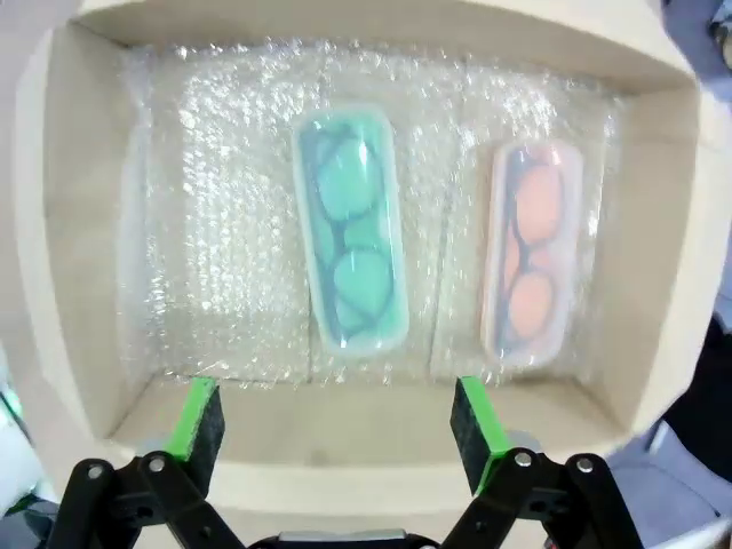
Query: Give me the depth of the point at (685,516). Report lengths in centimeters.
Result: 165.4
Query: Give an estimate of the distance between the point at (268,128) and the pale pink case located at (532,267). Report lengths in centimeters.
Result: 19.8
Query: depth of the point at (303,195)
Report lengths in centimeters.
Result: 24.8
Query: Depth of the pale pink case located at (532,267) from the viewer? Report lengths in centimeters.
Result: 26.7
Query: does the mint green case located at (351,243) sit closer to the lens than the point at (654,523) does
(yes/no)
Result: yes
